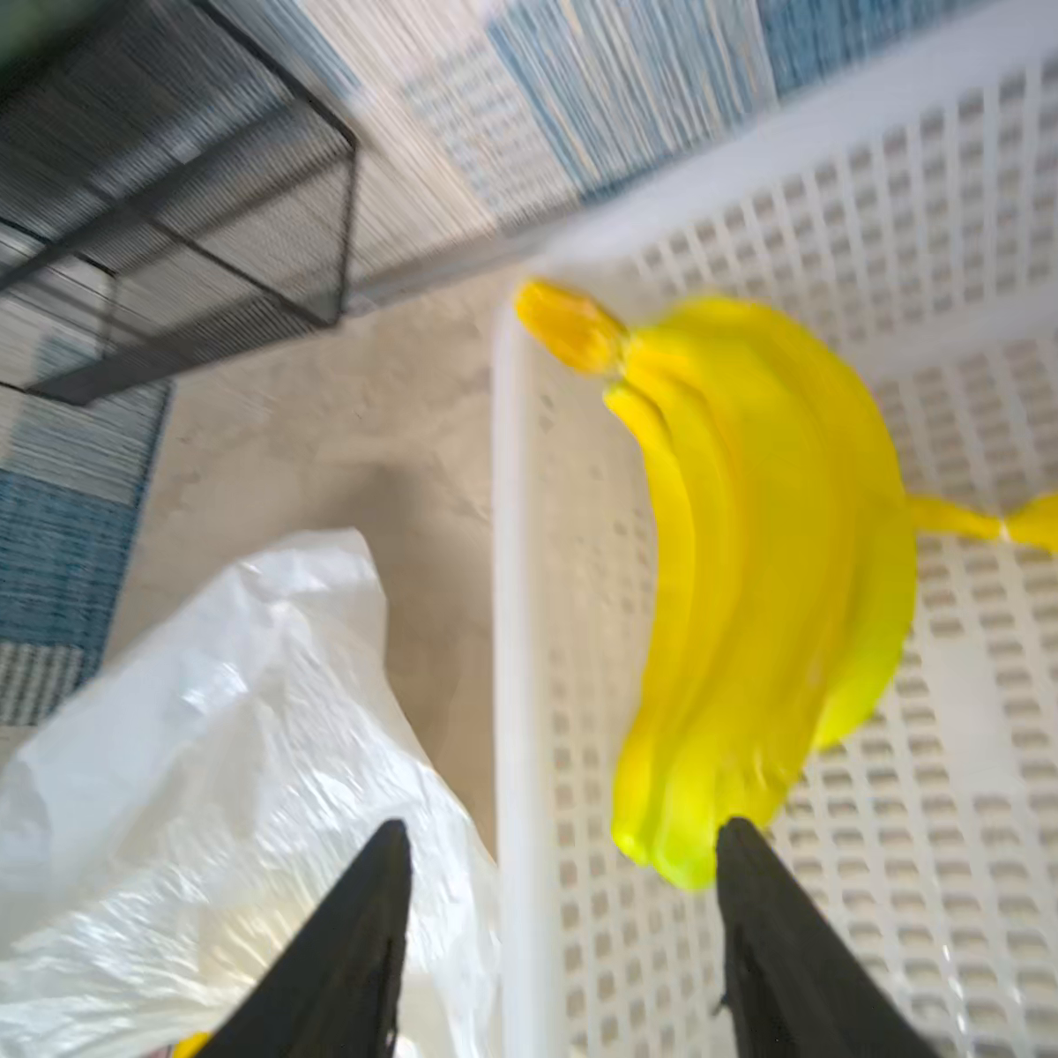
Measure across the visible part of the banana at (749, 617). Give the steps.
Physical size ~ 16.0 cm
Endpoints: (692, 301), (783, 800)
Apparent size = sqrt((783 - 692)**2 + (800 - 301)**2) = 507 px
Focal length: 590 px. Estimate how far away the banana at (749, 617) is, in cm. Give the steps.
Distance from the camera = focal length * physical size / apparent size = 590 * 16.0 / 507 = 18.6 cm
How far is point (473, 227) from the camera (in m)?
0.446
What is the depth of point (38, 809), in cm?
26.0
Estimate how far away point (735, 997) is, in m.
0.087
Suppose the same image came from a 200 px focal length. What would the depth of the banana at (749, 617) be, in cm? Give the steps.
Distance from the camera = focal length * physical size / apparent size = 200 * 16.0 / 507 = 6.3 cm
